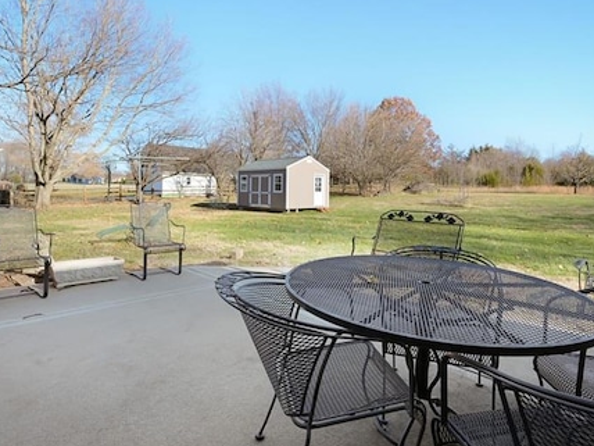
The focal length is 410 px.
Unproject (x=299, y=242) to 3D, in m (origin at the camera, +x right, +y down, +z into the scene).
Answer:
(0.05, 0.38, 8.57)

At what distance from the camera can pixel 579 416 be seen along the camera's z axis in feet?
2.87

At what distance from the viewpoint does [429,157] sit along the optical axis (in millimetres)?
25576

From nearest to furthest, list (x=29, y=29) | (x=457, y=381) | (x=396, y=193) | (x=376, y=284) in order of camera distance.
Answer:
(x=376, y=284)
(x=457, y=381)
(x=29, y=29)
(x=396, y=193)

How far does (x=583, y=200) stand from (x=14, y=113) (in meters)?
20.4

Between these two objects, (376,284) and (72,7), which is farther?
(72,7)

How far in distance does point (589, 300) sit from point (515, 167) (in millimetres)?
18458

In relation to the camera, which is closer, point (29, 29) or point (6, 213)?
point (6, 213)

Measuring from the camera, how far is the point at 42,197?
601 inches

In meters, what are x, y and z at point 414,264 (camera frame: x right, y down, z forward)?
(0.68, 0.23, 2.35)

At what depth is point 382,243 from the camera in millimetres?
4325

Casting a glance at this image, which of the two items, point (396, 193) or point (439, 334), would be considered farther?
point (396, 193)

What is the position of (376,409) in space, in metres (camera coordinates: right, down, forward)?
(0.28, 0.64, 1.45)

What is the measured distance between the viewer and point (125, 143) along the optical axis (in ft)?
60.3

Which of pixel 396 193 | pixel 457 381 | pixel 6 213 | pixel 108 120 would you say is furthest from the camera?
pixel 396 193

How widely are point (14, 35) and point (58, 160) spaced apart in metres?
4.55

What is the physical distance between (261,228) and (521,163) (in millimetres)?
13254

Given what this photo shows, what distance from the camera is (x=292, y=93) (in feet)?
87.8

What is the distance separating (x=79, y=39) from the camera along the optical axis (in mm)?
12866

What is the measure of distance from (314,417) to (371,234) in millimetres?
9117

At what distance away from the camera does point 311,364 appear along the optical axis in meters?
1.45

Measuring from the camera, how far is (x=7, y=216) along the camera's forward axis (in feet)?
13.8

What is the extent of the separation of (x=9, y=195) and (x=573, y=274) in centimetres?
1850
